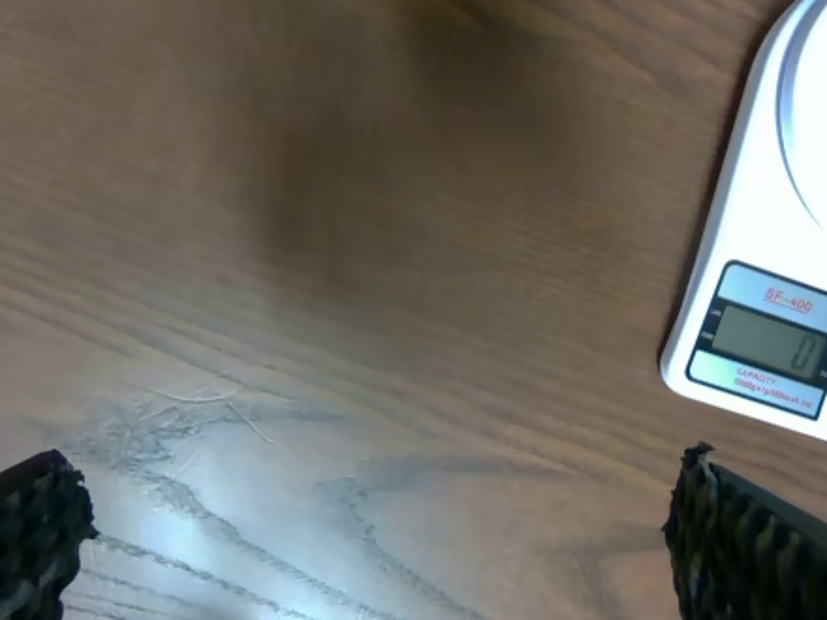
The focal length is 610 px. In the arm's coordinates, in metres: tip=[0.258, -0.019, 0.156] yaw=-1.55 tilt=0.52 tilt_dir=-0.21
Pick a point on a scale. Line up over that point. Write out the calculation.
Scale: at (822, 341)
Going straight down, the gripper lands at: (328, 380)
Gap right in the picture: about 0.213 m
Gap up in the picture: about 0.018 m
Picture right, in the arm's axes = (cos(yaw), sin(yaw)) = (cos(-1.55), sin(-1.55)) = (0.021, -1.000)
Picture up, in the arm's axes = (-sin(yaw), cos(yaw)) = (1.000, 0.021)
Move = gap right * picture right + gap up * picture up = 0.213 * (0.021, -1.000) + 0.018 * (1.000, 0.021) = (0.022, -0.213) m
Target = tip + move = (0.258, -0.019) + (0.022, -0.213) = (0.280, -0.232) m
Distance to move = sqrt(0.022^2 + (-0.213)^2) = 0.214 m
Lined up to begin with (within 0.02 m)? 0.214 >= 0.02, so no
